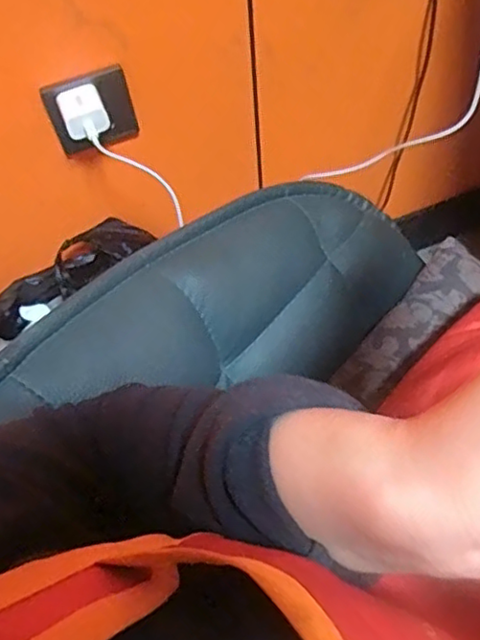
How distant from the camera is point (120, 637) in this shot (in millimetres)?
144

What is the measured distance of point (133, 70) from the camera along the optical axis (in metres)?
0.651

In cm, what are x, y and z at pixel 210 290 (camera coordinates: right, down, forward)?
(-1.9, -1.9, 41.3)

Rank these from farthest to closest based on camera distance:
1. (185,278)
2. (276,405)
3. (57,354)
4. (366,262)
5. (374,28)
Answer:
(374,28)
(366,262)
(185,278)
(57,354)
(276,405)

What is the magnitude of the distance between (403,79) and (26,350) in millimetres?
594

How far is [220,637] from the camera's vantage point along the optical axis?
150mm

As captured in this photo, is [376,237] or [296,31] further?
[296,31]

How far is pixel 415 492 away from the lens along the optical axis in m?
0.153

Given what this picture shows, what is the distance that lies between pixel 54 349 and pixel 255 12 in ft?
1.429

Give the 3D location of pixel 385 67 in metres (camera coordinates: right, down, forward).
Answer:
(0.167, -0.290, 0.737)

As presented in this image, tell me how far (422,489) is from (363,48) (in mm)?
663

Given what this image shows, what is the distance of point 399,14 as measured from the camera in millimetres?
691

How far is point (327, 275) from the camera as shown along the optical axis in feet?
1.574

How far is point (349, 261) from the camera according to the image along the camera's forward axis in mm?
493

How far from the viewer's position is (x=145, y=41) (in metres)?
0.631

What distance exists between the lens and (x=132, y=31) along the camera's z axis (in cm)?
61.6

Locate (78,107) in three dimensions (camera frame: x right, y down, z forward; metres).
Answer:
(-0.150, -0.196, 0.594)

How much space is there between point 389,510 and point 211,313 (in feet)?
0.852

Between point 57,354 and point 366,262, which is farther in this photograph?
point 366,262

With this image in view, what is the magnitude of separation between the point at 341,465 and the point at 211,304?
0.796ft

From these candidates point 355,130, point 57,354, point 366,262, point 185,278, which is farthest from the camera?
point 355,130

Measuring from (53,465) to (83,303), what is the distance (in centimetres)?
13.2

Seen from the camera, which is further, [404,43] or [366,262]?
[404,43]
